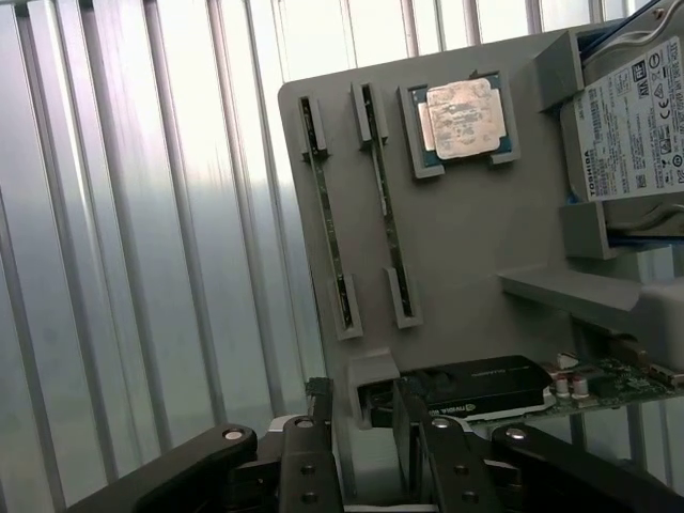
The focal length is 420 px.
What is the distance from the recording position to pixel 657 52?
0.575 ft

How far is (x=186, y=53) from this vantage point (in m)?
0.267

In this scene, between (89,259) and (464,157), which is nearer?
(464,157)

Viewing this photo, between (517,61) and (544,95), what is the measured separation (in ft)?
0.090

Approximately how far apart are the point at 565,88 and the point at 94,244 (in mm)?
302

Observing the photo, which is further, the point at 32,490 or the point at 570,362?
the point at 32,490

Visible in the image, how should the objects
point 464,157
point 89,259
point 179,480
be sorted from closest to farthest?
1. point 179,480
2. point 464,157
3. point 89,259

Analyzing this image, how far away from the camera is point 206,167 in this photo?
27.1cm

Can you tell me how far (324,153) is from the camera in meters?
0.251

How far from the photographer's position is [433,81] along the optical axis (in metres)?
0.257

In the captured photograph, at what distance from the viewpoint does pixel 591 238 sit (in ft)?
0.778

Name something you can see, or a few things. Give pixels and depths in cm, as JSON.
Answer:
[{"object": "card", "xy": [482, 387], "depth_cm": 20.8}, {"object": "tray", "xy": [470, 246], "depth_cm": 26.5}]

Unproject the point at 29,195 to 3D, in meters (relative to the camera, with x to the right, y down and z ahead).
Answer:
(-0.203, -0.044, 0.271)

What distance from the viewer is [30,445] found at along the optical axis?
280 mm

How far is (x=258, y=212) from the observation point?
0.896 ft

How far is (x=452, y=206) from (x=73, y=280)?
0.823 feet

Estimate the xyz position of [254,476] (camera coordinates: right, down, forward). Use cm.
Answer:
(-2.0, 4.9, 9.5)

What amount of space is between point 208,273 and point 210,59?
13.7cm
